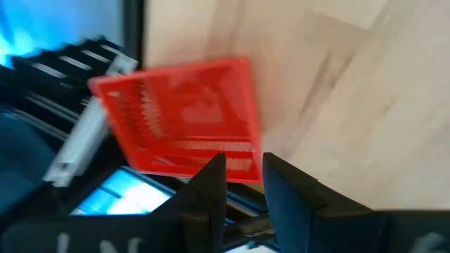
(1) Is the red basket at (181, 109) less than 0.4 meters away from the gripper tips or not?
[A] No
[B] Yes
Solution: B
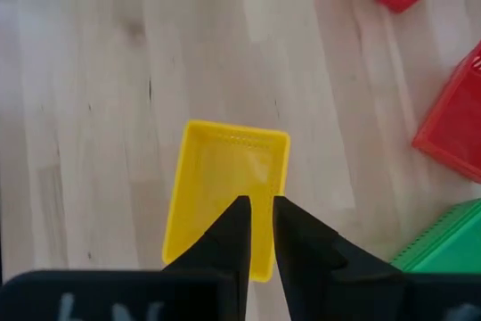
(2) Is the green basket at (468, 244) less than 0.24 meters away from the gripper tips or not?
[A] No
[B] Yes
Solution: A
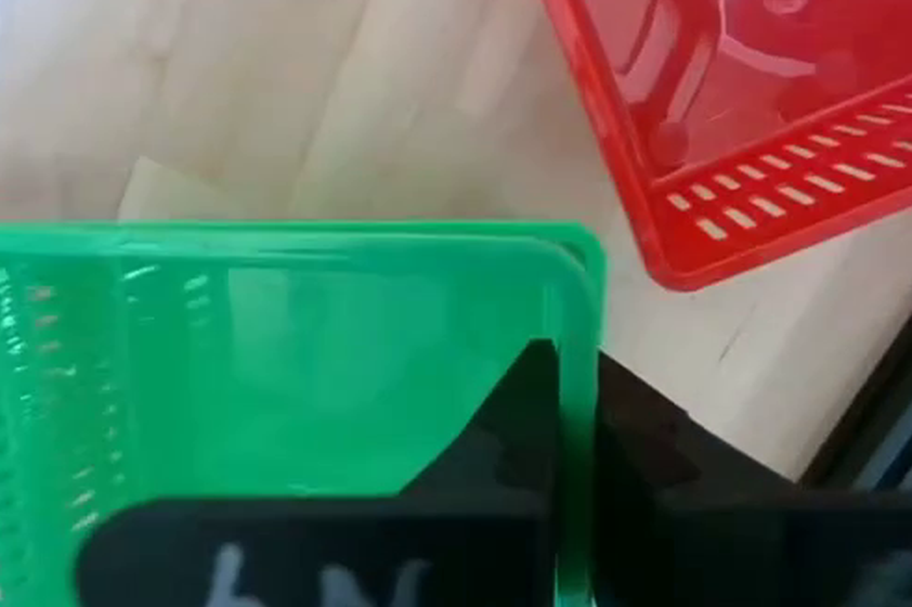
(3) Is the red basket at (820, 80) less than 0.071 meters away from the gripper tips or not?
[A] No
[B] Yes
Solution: A
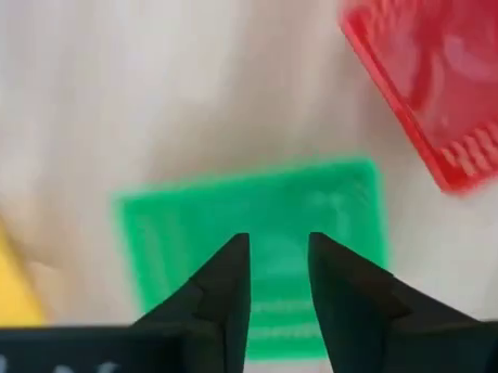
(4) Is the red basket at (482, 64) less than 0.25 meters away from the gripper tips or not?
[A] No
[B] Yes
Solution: B
